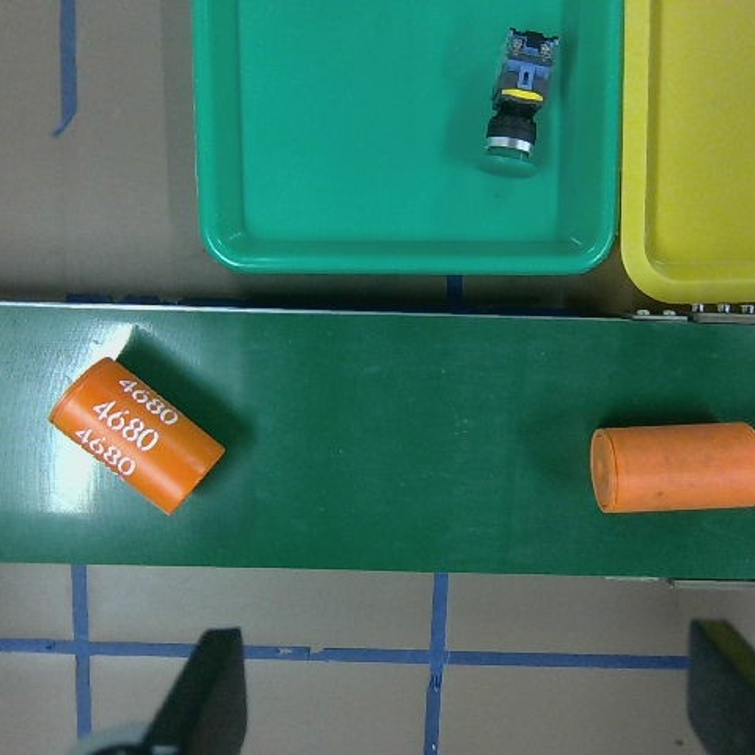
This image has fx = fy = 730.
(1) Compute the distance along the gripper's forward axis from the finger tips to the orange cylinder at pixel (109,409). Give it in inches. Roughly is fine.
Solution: Approximately 9 inches.
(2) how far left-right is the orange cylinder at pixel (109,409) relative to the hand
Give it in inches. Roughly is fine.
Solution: 7 inches to the left.
